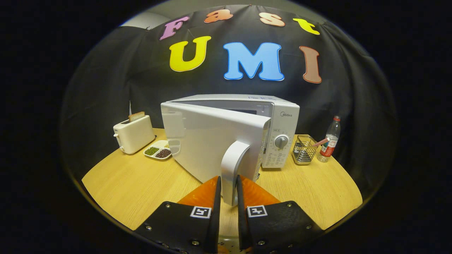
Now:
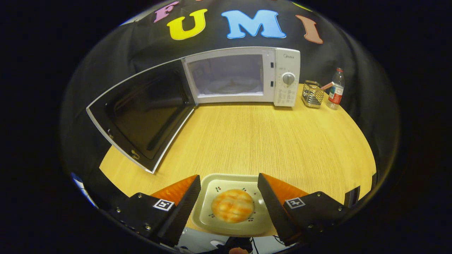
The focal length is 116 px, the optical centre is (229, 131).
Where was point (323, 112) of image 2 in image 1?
[313, 167]
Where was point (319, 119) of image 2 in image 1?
[309, 178]
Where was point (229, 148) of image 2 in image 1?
hidden
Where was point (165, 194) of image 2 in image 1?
on the gripper
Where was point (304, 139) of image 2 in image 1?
hidden
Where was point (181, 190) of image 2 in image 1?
on the gripper
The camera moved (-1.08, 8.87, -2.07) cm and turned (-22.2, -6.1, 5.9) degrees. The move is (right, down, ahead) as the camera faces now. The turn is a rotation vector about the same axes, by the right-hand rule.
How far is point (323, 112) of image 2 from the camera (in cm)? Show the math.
Match in image 1: (313, 167)
Lens distortion: too large to triangulate
Depth ≈ 35.8 cm
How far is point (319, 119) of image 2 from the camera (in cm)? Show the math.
Match in image 1: (309, 178)
Lens distortion: too large to triangulate
Depth ≈ 33.2 cm
